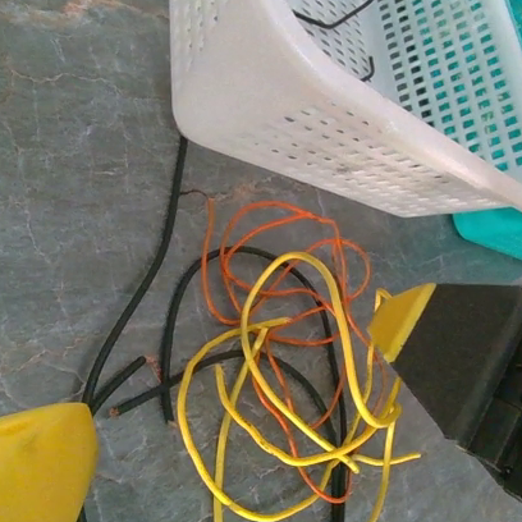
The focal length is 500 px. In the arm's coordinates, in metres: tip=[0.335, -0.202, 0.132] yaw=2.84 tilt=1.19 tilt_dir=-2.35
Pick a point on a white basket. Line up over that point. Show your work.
White basket: at (270, 92)
Spot straight below the gripper: (61, 468)
Gap right in the image ≈ 0.010 m
Gap up in the image ≈ 0.119 m
Image right, in the arm's axes = (cos(yaw), sin(yaw)) = (cos(2.84), sin(2.84)) = (-0.955, 0.297)
Image up, in the arm's axes = (-sin(yaw), cos(yaw)) = (-0.297, -0.955)
Move = gap right * image right + gap up * image up = 0.010 * (-0.955, 0.297) + 0.119 * (-0.297, -0.955) = (-0.045, -0.111) m
Target = tip + move = (0.335, -0.202) + (-0.045, -0.111) = (0.290, -0.313) m
Length of the move = sqrt((-0.045)^2 + (-0.111)^2) = 0.120 m
Already lined up (within 0.02 m)? 0.120 >= 0.02, so no
